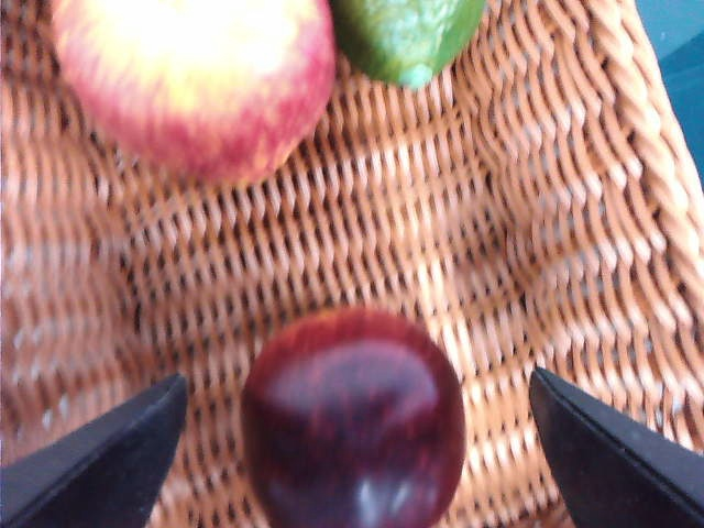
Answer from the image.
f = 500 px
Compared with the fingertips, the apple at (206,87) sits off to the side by 3.6 centimeters left.
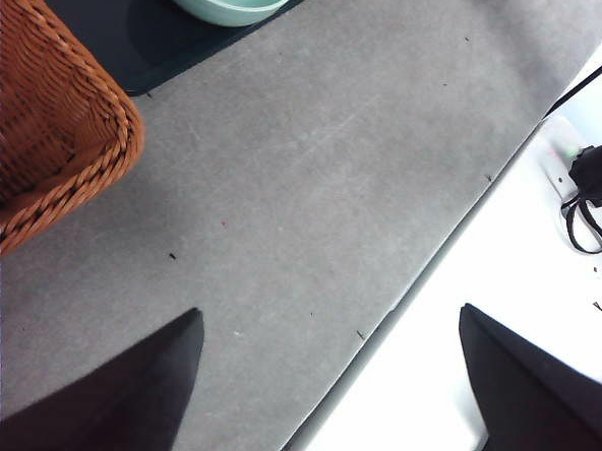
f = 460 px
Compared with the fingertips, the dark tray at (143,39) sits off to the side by 14.5 centimeters left.
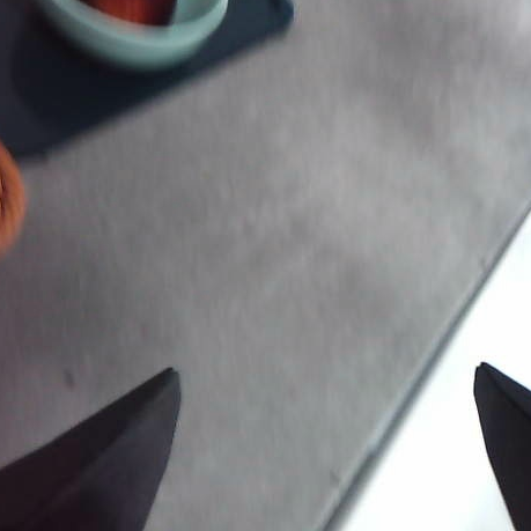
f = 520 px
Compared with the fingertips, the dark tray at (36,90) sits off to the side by 17.6 centimeters left.
